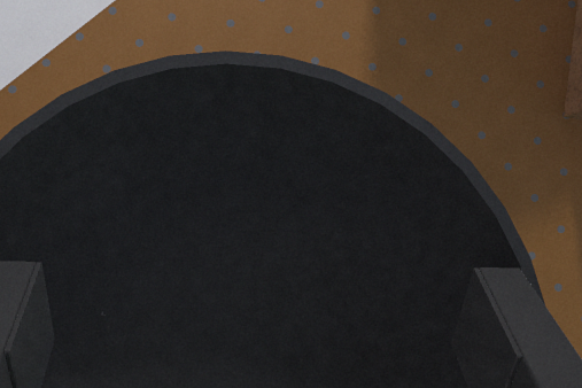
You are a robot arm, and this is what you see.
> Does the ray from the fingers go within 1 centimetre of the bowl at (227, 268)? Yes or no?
no
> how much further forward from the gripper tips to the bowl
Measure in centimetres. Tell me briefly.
Something like 4.3 centimetres.
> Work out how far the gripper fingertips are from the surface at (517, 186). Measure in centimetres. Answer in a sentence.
I'd put it at 11.1 centimetres.
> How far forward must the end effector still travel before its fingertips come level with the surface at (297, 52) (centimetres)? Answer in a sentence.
The surface at (297, 52) is 8.9 centimetres ahead.
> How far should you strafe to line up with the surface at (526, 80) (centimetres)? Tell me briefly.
Should be 9.3 centimetres right.
